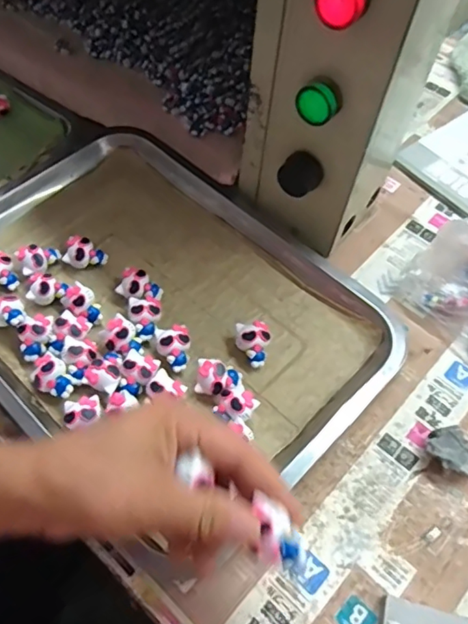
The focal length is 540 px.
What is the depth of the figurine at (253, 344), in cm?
41.2
